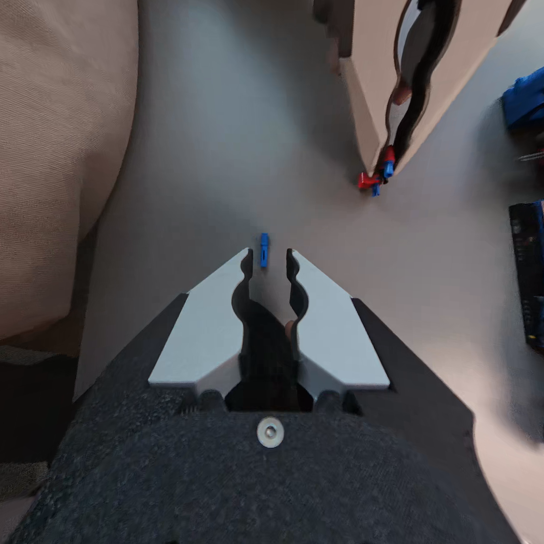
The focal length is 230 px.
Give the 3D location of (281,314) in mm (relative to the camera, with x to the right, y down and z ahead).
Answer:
(7, 30, 165)

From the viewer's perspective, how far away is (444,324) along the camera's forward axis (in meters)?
0.16

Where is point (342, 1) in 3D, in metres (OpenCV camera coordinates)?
(0.028, -0.108, 0.091)

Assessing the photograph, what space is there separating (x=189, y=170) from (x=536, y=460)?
0.32 meters

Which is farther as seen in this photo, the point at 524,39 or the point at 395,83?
the point at 524,39

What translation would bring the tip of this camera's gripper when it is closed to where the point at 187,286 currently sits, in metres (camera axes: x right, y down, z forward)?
(-0.062, 0.025, 0.015)

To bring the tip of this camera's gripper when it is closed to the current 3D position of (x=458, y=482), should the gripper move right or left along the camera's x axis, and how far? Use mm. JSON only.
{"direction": "right", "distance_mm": 37}

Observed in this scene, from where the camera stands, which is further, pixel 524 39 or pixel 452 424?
pixel 524 39

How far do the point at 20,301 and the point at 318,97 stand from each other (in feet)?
0.74

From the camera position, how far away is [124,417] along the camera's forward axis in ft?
0.18

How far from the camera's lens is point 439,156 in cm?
16.4

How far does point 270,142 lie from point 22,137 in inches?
5.33

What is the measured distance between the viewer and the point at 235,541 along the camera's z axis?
3.7cm

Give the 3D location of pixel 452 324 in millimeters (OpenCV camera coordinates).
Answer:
(127, 37, 161)

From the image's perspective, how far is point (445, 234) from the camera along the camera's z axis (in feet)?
0.53

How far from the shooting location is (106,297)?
6.65 inches

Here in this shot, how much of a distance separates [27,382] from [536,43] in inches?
20.15

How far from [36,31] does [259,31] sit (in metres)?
0.14

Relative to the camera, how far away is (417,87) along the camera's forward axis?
0.382 ft

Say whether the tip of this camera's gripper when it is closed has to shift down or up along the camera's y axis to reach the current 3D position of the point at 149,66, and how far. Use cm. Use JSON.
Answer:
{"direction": "up", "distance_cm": 14.1}

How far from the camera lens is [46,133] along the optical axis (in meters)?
0.12

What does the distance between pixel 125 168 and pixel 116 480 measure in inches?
7.54

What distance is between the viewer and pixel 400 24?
9.6cm

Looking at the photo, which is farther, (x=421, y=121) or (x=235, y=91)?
(x=235, y=91)

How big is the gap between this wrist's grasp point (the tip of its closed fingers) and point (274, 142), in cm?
8.2

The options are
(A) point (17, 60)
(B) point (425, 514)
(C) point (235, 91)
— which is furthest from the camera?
(C) point (235, 91)

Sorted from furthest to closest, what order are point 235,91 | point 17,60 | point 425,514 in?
1. point 235,91
2. point 17,60
3. point 425,514
